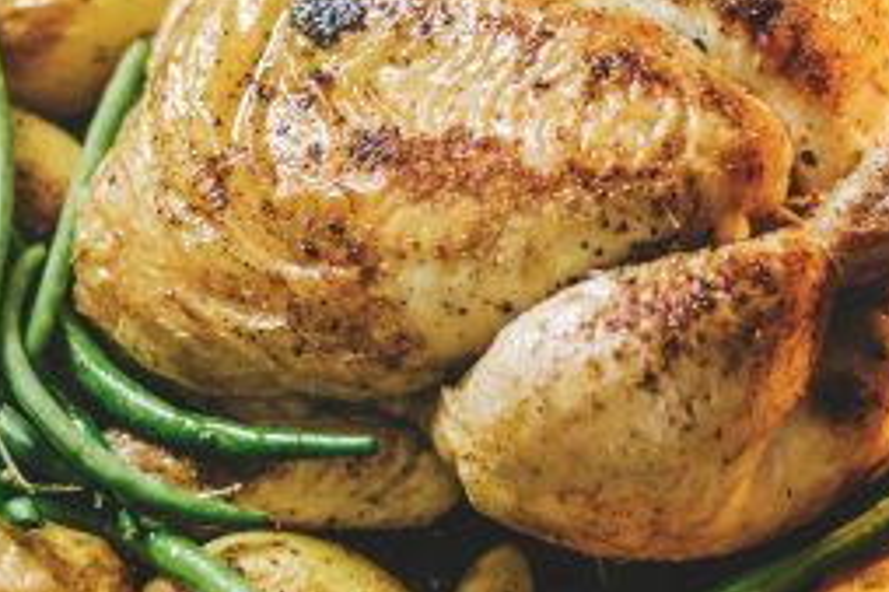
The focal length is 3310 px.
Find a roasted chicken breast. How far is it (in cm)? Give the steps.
Location: (397, 159)
Edges: (75, 243), (733, 82)
Size in pixels = √((733 - 75)² + (243 - 82)²) = 677 px
Physical size ≈ 14.0 cm
Depth = focal length · physical size / size in pixels = 3310 · 14.0 / 677 = 68.4 cm
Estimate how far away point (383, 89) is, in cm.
68.5
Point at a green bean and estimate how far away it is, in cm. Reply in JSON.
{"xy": [873, 516], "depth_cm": 69.7}
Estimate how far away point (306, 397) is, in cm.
71.0
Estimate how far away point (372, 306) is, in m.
0.68
